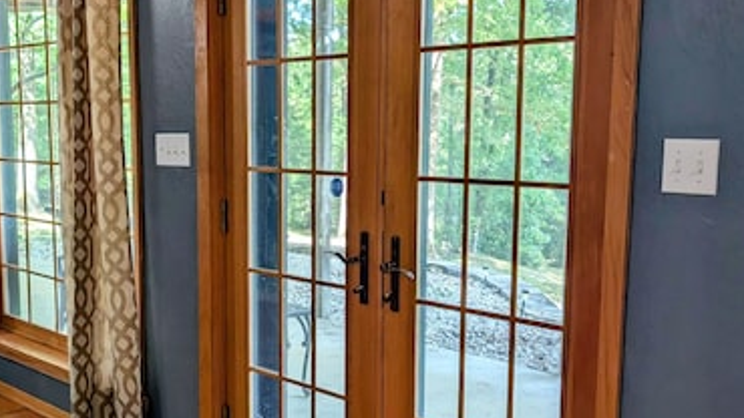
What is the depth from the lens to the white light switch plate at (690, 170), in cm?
202.7
